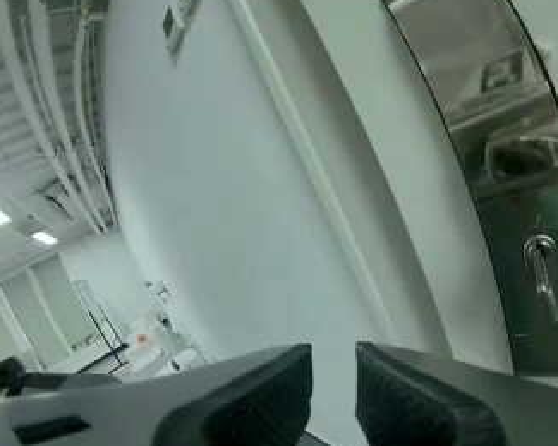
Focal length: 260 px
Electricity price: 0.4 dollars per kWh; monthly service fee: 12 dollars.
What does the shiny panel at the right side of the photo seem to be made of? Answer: Polished metal
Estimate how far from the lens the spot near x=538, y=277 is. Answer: About 12.4cm.
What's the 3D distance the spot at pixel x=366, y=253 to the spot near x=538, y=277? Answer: I get 17.4cm.
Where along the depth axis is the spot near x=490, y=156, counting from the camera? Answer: Around 12.9cm.
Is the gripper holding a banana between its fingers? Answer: No, there is nothing between the gripper's fingers.
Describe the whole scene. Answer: A gripper with two dark fingertips points into a pale room seen at a tilt. A large white surface fills the middle, with shiny metal fittings on the right. On the left are ceiling pipes, bright lights and some equipment in the background.
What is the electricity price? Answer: 0.4 dollars per kWh
